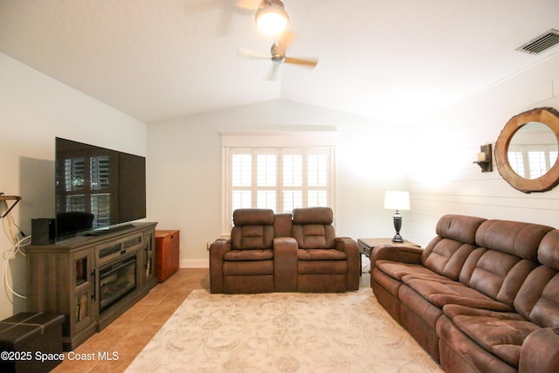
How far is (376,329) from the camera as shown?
238 centimetres

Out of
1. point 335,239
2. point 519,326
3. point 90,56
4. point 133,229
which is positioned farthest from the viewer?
point 335,239

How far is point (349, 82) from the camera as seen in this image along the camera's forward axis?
131 inches

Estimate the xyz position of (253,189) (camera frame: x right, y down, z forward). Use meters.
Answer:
(-0.47, 0.06, 4.42)

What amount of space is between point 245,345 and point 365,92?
3.47 m

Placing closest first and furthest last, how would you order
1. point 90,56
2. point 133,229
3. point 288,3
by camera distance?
point 288,3, point 90,56, point 133,229

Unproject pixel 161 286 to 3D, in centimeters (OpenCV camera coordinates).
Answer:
(-174, 146, 357)

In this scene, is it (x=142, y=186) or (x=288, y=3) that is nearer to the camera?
(x=288, y=3)

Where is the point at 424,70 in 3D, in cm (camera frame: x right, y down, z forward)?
(160, -128, 268)

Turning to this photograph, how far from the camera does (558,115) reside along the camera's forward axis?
201 cm

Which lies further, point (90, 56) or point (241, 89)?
point (241, 89)

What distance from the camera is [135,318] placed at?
265 cm

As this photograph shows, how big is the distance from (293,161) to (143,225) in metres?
2.61

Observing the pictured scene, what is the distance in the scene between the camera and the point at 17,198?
82.8 inches

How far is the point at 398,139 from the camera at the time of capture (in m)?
4.51

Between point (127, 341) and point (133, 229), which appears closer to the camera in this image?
point (127, 341)

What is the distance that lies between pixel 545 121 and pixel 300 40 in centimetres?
234

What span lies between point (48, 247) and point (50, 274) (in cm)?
24

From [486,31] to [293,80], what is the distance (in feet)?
7.39

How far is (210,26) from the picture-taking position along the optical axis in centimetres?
221

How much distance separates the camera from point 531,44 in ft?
6.49

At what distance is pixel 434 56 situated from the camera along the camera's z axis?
239 centimetres

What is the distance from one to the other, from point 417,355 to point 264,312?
1.51m
